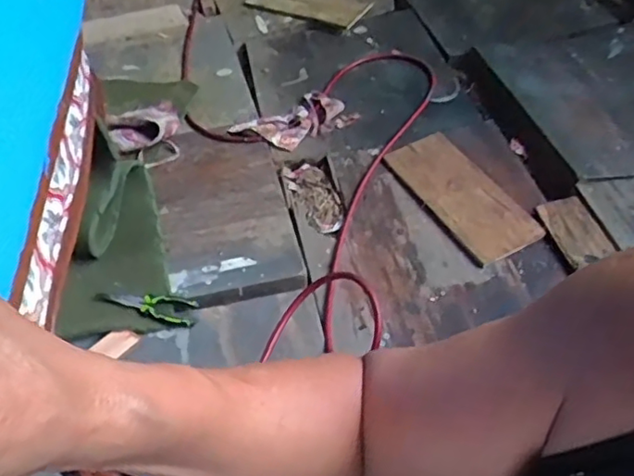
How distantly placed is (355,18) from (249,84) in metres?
0.484

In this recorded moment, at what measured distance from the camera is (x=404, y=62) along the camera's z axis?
1.806 meters

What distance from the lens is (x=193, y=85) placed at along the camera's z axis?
1.725m

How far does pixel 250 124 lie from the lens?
5.281 feet

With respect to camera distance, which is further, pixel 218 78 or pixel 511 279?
pixel 218 78

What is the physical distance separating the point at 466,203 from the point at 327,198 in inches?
13.04

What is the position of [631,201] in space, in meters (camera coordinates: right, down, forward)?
(0.704, -0.082, 1.367)

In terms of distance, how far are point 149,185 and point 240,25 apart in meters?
0.816

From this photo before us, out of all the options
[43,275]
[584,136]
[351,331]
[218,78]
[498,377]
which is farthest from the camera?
[218,78]

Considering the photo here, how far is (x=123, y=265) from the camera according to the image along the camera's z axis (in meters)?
1.242

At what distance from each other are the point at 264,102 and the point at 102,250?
2.405 ft

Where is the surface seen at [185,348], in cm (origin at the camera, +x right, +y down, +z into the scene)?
(-24.9, 21.0, 115.7)

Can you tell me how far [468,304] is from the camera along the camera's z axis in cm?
125.4

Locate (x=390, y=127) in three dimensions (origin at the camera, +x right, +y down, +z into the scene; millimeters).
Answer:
(197, -298, 1642)

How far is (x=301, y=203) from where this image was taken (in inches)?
58.14

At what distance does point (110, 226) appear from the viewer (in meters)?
1.282

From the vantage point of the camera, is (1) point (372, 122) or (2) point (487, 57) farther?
(2) point (487, 57)

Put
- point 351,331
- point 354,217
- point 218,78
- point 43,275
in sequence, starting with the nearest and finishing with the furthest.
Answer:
point 43,275, point 351,331, point 354,217, point 218,78

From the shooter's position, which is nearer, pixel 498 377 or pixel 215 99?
pixel 498 377

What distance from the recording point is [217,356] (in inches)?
45.52

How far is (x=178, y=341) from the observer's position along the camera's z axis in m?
1.177

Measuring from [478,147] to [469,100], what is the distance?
0.222 meters

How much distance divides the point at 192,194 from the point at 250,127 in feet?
0.888
